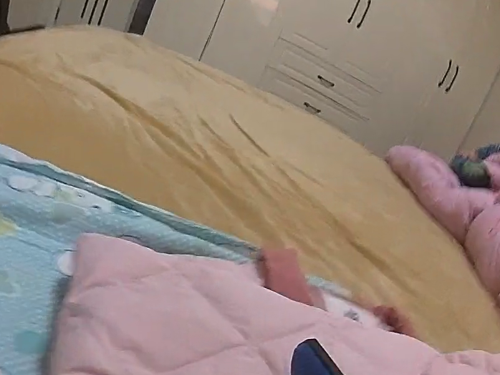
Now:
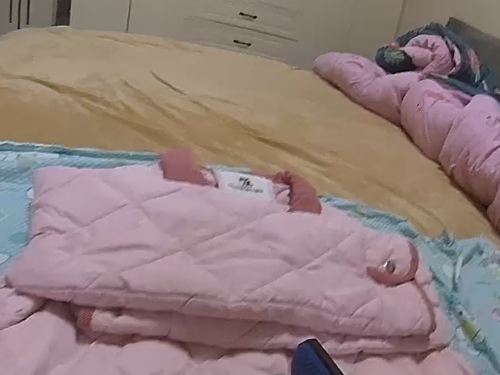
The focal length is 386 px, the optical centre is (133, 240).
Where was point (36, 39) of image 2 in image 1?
[109, 40]
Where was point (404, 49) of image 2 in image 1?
[484, 164]
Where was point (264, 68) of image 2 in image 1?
[342, 145]
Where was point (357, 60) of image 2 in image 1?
[435, 162]
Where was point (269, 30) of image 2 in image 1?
[343, 103]
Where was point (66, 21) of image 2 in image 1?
[141, 33]
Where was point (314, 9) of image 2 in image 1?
[393, 93]
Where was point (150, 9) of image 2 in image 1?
[230, 45]
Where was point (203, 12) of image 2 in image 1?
[282, 65]
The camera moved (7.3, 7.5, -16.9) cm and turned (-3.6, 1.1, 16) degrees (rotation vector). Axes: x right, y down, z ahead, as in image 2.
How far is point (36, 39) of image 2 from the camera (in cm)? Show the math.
Match in image 1: (109, 40)
Lens distortion: too large to triangulate
Depth ≈ 125.6 cm
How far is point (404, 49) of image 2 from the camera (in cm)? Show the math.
Match in image 1: (484, 164)
Lens distortion: too large to triangulate
Depth ≈ 113.9 cm
